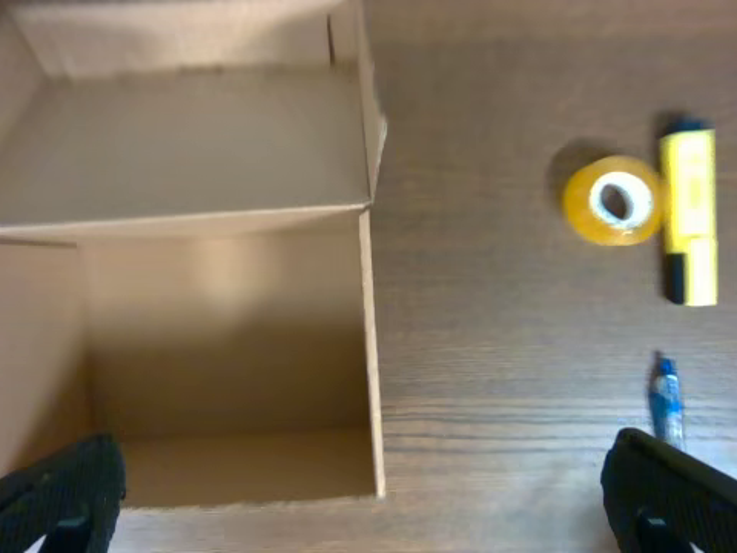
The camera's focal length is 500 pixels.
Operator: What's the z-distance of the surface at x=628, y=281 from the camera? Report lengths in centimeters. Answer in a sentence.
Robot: In this image, the depth of the surface at x=628, y=281 is roughly 32.3 centimeters.
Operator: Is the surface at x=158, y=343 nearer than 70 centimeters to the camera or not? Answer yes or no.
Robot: yes
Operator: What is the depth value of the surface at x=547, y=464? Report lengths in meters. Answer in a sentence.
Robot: From where the picture was taken, the surface at x=547, y=464 is about 0.330 meters away.
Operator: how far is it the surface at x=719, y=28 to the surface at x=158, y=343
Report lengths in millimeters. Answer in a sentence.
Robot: A straight line from the surface at x=719, y=28 to the surface at x=158, y=343 would be 413 millimeters long.
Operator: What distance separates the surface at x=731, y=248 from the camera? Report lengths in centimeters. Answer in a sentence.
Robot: In camera coordinates, the surface at x=731, y=248 has a depth of 32.2 centimeters.
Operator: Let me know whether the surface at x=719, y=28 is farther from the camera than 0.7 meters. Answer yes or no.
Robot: no
